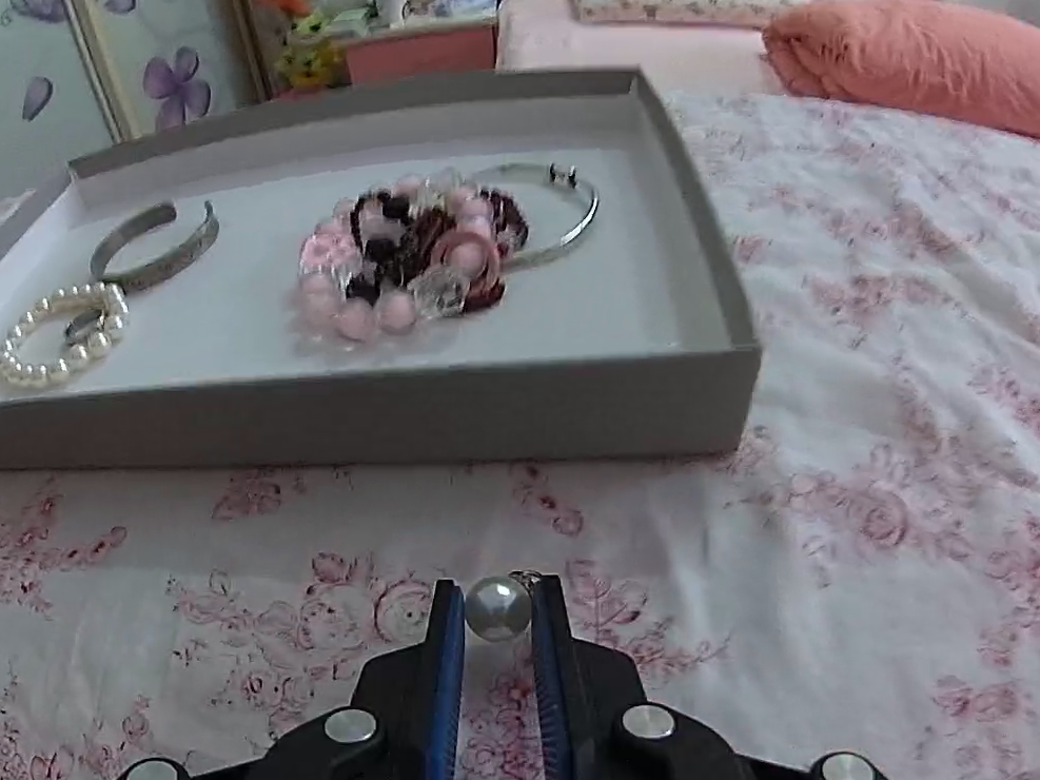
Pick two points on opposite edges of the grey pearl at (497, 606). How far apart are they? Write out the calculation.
Actual size ≈ 1.3 cm
Edge pixels: (497, 577), (497, 641)
Apparent size = 641 - 577 = 64 px
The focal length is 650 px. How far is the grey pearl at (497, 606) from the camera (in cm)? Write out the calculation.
Distance = focal length · actual size / apparent size = 650 · 1.3 / 64 = 13.2 cm
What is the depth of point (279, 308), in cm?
21.6
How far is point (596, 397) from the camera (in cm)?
14.0
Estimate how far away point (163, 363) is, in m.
0.206
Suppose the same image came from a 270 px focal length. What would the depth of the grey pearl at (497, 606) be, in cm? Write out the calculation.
Distance = focal length · actual size / apparent size = 270 · 1.3 / 64 = 5.5 cm
